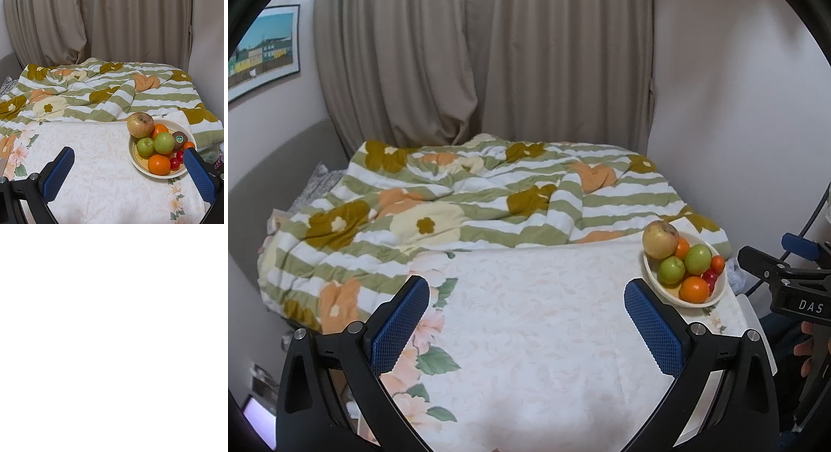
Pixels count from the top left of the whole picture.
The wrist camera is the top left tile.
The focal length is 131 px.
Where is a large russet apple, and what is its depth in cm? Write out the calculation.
Pixel: (140, 125)
Endpoints: (127, 128), (154, 121)
Size in pixels = sqrt((154 - 127)**2 + (128 - 121)**2) = 28 px
Physical size ~ 7.2 cm
Distance from the camera = focal length * physical size / size in pixels = 131 * 7.2 / 28 = 33.7 cm
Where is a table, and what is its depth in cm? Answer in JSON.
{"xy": [105, 179], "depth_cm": 30.5}
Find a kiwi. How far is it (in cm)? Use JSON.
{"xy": [179, 138], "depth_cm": 33.7}
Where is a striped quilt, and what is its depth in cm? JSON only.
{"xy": [96, 94], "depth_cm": 83.8}
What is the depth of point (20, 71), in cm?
121.5
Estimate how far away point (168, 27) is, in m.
1.140
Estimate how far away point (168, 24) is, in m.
1.114
